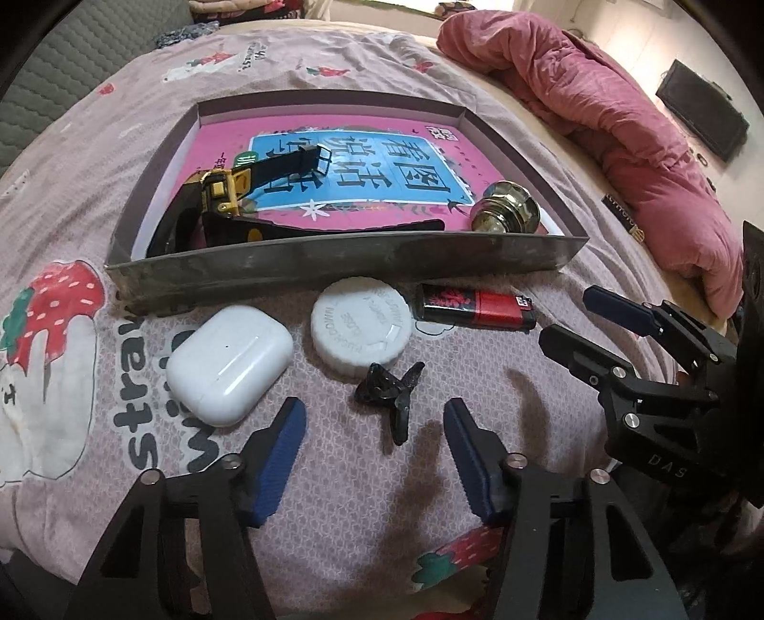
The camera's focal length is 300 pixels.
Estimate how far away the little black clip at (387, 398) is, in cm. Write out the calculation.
Physical size ≈ 2.6 cm
Opposite edges: (355, 391), (410, 404)
Apparent size = √((410 − 355)² + (404 − 391)²) = 57 px
Depth = focal length × physical size / apparent size = 300 × 2.6 / 57 = 13.7 cm
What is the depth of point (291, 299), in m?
0.147
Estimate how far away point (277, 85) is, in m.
0.281
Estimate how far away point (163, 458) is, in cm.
9.5
